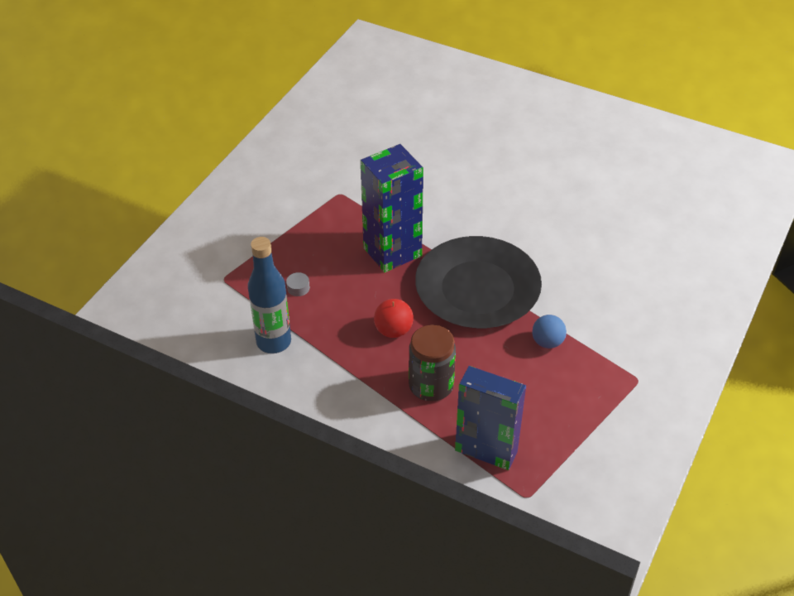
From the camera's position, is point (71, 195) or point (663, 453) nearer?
point (663, 453)

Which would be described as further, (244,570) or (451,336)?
(451,336)

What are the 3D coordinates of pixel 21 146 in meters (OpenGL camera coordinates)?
(-1.138, 0.461, -3.381)

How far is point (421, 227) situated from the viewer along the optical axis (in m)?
1.96

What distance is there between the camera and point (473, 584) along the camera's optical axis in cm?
121.5

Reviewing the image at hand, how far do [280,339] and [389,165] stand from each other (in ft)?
1.13

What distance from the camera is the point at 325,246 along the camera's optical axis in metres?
2.04

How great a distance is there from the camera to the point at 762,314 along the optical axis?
2910mm

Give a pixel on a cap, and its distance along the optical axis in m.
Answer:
[298,284], 1.949 m

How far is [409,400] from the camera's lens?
5.911 feet

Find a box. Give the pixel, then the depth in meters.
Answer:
(489,417), 1.635 meters

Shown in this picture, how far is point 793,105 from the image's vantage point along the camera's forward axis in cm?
349.4

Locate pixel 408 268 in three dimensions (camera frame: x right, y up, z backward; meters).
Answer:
(0.020, 0.053, -2.000)

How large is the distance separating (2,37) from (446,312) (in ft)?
8.21

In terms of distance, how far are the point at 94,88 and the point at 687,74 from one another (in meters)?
1.91

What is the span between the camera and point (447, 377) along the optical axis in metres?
1.76

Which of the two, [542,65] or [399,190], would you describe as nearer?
[399,190]

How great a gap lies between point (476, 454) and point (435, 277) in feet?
1.25

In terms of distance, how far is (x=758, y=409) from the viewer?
270.3 cm
